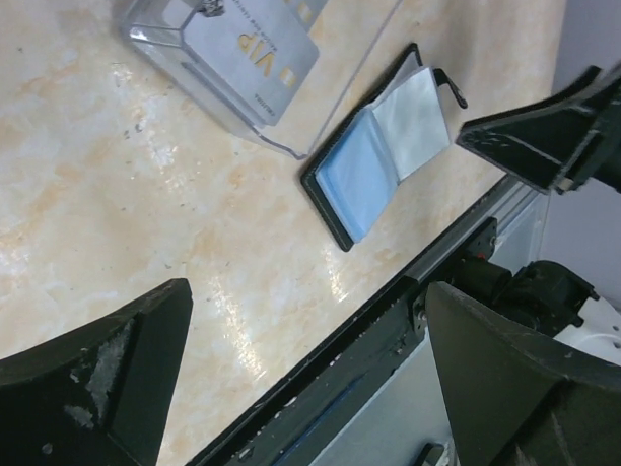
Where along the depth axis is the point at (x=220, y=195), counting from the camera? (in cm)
28.5 cm
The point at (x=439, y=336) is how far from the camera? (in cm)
13.4 cm
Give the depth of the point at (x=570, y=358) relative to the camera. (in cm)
8.5 cm
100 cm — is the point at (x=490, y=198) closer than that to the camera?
Yes
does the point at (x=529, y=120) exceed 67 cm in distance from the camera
No
